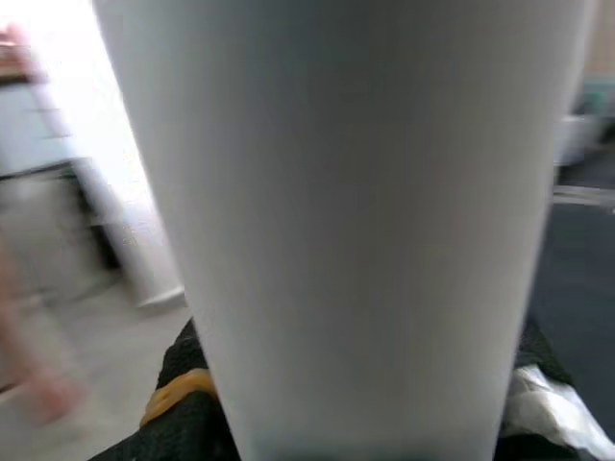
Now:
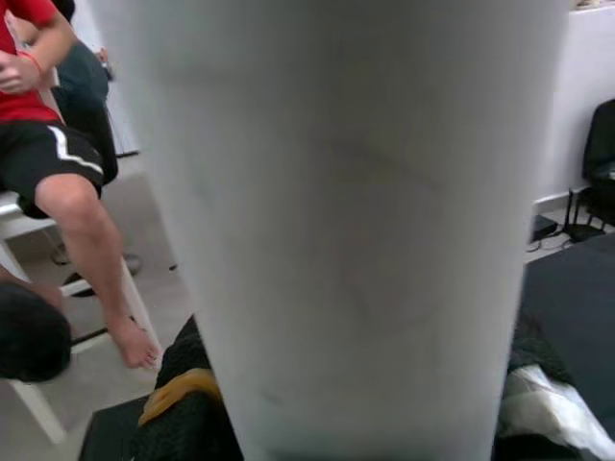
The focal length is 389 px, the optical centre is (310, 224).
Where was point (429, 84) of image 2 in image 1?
moved
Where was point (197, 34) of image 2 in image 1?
out of view
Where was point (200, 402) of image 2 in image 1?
on the gripper
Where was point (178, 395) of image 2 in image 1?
on the gripper
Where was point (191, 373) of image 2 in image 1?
on the gripper
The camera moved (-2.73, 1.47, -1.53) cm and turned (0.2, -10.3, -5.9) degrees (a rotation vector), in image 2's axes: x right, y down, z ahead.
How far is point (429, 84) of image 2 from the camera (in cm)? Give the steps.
Match in image 1: it moved, so can't triangulate
Depth ≈ 3.8 cm
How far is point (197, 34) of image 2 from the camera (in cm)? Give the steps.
Match in image 1: out of view, so can't triangulate
Depth ≈ 3.8 cm
